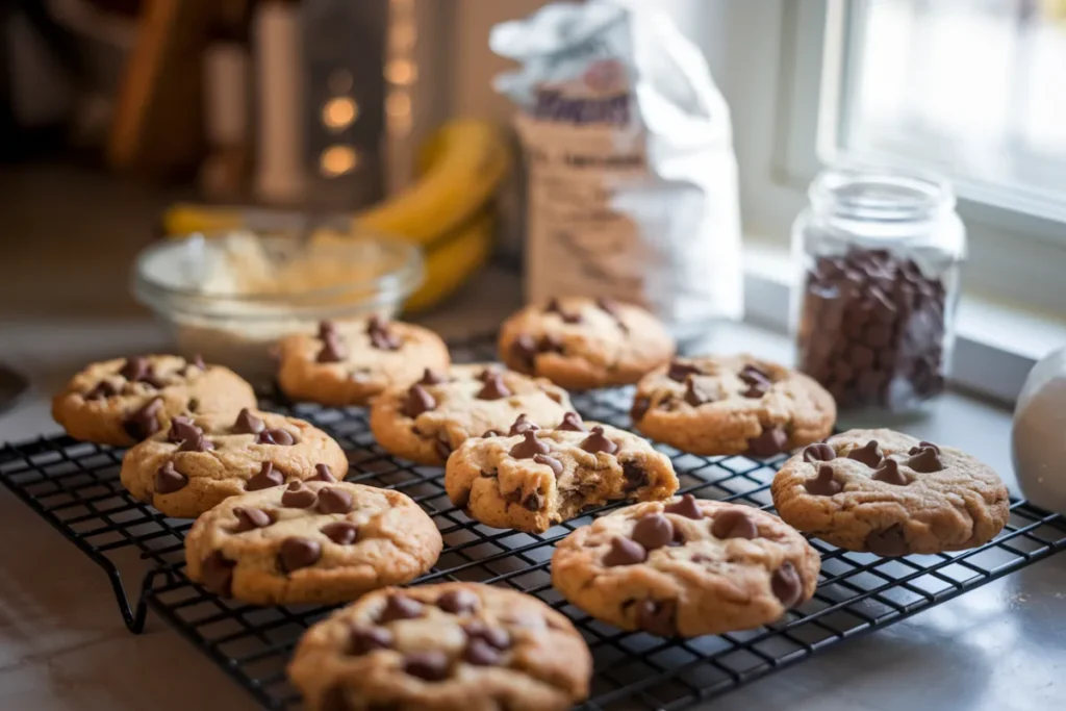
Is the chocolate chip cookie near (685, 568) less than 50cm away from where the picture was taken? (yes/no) no
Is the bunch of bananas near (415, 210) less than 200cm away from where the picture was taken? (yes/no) yes
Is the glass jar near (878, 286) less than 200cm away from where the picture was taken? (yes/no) yes
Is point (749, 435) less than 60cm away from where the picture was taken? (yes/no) no
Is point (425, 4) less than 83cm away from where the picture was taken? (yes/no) no
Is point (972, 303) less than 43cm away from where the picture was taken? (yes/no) no
